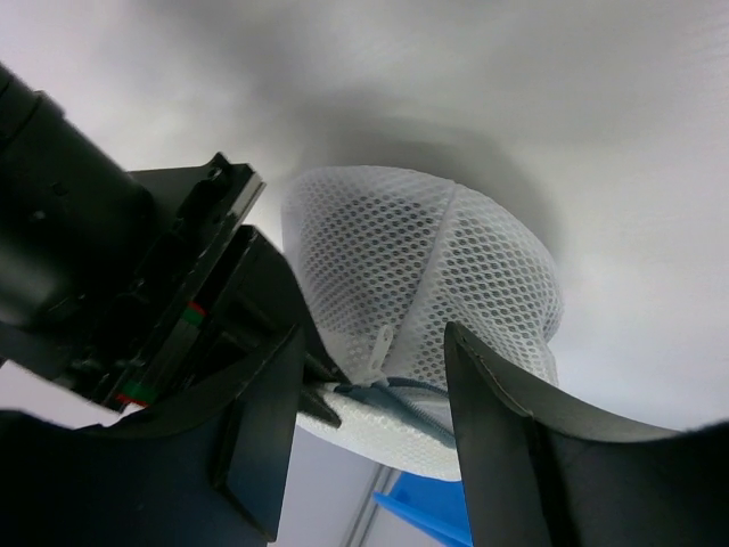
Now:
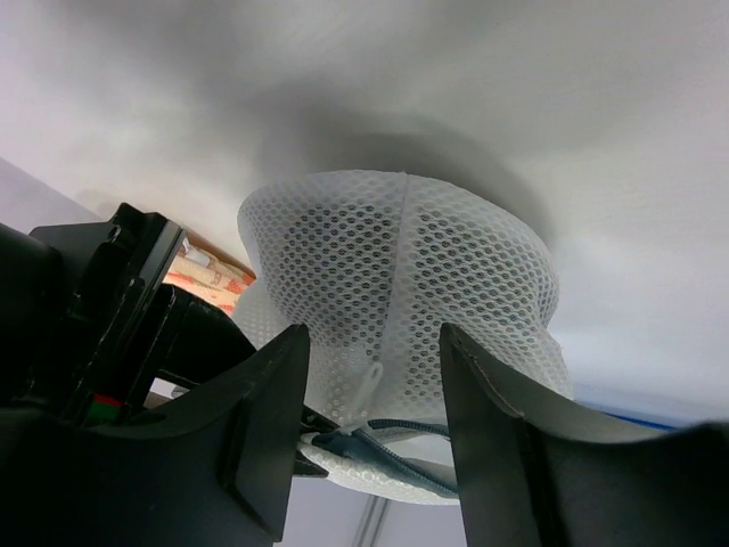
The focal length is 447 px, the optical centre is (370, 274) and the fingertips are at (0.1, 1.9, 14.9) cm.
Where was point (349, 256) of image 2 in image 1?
[389, 243]
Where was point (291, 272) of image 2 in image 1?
[331, 248]
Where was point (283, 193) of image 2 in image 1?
[339, 176]
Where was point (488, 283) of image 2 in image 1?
[506, 291]
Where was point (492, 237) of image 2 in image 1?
[518, 252]
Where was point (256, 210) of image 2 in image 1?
[310, 187]
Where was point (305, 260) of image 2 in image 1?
[348, 239]
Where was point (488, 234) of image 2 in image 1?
[514, 248]
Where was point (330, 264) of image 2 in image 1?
[371, 247]
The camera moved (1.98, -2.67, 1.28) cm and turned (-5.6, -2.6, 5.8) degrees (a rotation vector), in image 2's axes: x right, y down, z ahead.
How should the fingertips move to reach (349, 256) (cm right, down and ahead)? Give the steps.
Same point in image 1: (389, 243)
Lens distortion: small
With the camera's turn undone = (389, 243) rotated by (5.6, 2.6, -5.8) degrees = (404, 196)
Disparity in y = 196 - 256 = -60 px
Pixels from centre = 196 - 274 = -78 px
Depth = (focal length · move down - pixels from centre · move ahead) / disparity = (447 · (-2.67) - (-78) · 1.28) / (-60) = (-1193.49 - (-99.84)) / (-60) = -1093.65 / (-60) = 18.2 cm
Right of the camera = (x - centre x) · depth / focal length = (349 - 370) · 18.2 / 447 = -0.9 cm
Down from the camera = (y - centre y) · depth / focal length = (256 - 274) · 18.2 / 447 = -0.7 cm
Offset = (right, down, depth) - fingertips = (-0.9, -0.7, 18.2) - (0.1, 1.9, 14.9) = (-1.0, -2.6, 3.3) cm
Between the fingers? no
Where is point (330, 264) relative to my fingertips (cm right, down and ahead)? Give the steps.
Same point in image 1: (371, 247)
Lens distortion: small
With the camera's turn undone = (371, 247) rotated by (5.6, 2.6, -5.8) degrees = (386, 202)
Disparity in y = 202 - 264 = -62 px
Pixels from centre = 202 - 274 = -72 px
Depth = (focal length · move down - pixels from centre · move ahead) / disparity = (447 · (-2.67) - (-72) · 1.28) / (-62) = (-1193.49 - (-92.16)) / (-62) = -1101.33 / (-62) = 17.8 cm
Right of the camera = (x - centre x) · depth / focal length = (330 - 370) · 17.8 / 447 = -1.6 cm
Down from the camera = (y - centre y) · depth / focal length = (264 - 274) · 17.8 / 447 = -0.4 cm
Offset = (right, down, depth) - fingertips = (-1.6, -0.4, 17.8) - (0.1, 1.9, 14.9) = (-1.7, -2.3, 2.9) cm
Between the fingers? no
